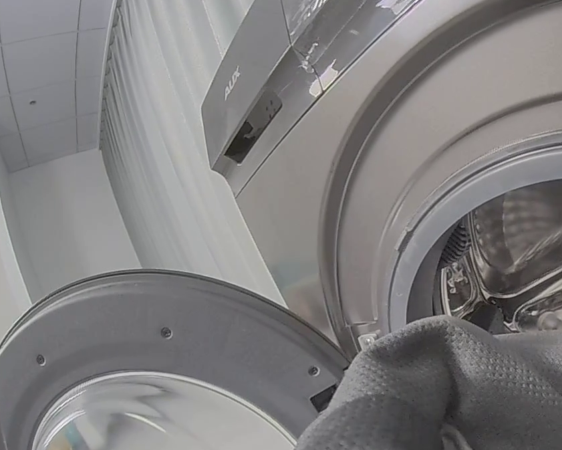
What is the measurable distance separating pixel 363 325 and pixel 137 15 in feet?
8.395

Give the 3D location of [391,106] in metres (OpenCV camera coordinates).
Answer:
(0.064, -0.073, 0.199)

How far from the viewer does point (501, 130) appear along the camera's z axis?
148 mm

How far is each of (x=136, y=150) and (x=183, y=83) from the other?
1215mm

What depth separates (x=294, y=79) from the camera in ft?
0.823

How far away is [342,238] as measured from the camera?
286 mm

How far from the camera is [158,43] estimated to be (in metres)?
1.881

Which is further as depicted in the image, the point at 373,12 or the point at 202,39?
the point at 202,39

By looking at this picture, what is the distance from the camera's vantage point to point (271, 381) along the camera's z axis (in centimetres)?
28.9

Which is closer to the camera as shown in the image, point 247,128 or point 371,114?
point 371,114

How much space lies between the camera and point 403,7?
16.0cm

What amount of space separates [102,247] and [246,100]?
4061 millimetres

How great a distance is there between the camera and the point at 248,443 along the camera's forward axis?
0.275 m

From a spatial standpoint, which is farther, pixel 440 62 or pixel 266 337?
pixel 266 337

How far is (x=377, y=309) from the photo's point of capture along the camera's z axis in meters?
0.280

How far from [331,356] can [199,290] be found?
0.128 meters

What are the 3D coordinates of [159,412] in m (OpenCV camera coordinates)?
(-0.113, 0.156, 0.285)

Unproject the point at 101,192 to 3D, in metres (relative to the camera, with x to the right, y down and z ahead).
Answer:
(-2.072, -0.372, 4.029)

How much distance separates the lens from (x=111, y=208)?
401.2cm

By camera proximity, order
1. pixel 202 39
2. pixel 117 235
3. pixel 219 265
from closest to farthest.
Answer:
1. pixel 202 39
2. pixel 219 265
3. pixel 117 235

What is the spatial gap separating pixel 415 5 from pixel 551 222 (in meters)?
0.369

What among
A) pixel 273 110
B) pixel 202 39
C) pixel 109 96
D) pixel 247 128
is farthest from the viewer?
pixel 109 96

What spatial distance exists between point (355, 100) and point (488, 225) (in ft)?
1.237
